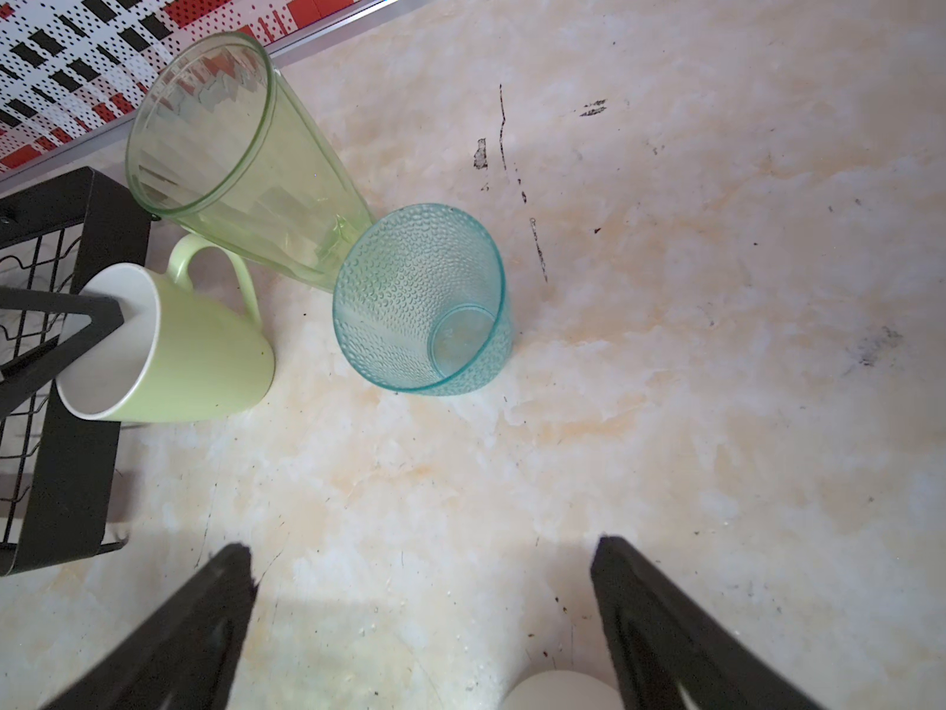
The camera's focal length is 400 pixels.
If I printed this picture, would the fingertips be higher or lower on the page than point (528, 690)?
The fingertips are higher in the picture.
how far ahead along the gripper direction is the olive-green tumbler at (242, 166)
Around 4.4 in to go.
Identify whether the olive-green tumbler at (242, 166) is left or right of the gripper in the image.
Left, judging by the image.
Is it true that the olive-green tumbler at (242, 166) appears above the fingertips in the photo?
Yes.
